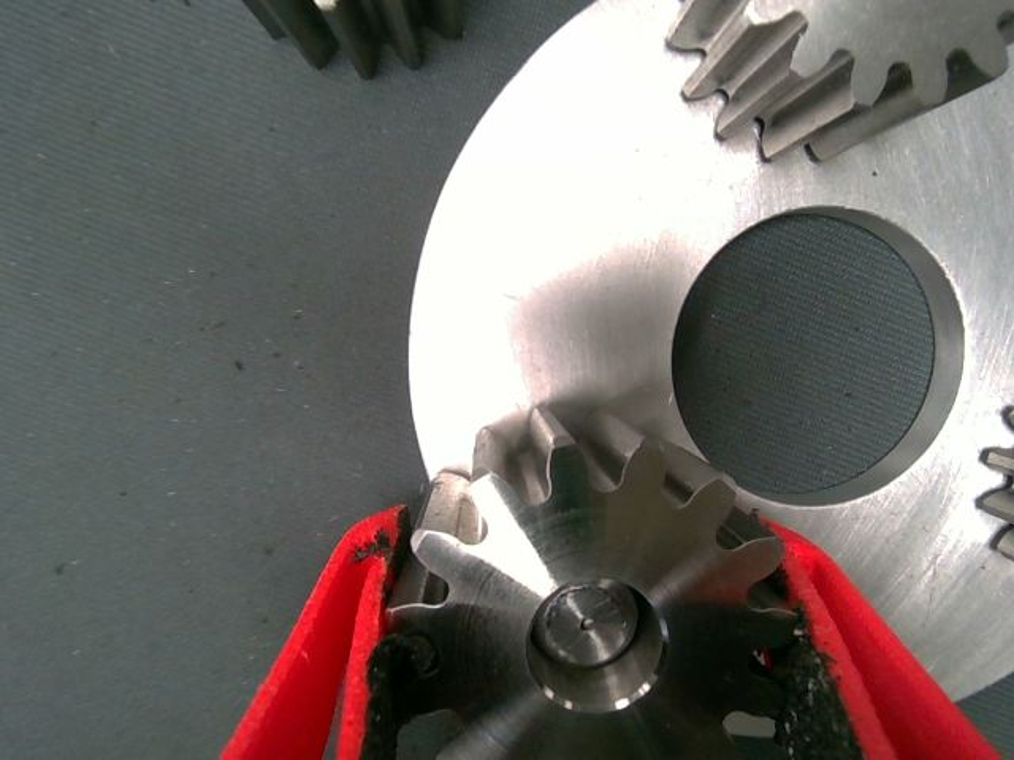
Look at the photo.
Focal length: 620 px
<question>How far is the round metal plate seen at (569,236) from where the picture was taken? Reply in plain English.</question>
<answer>I'd say 10.3 cm.</answer>
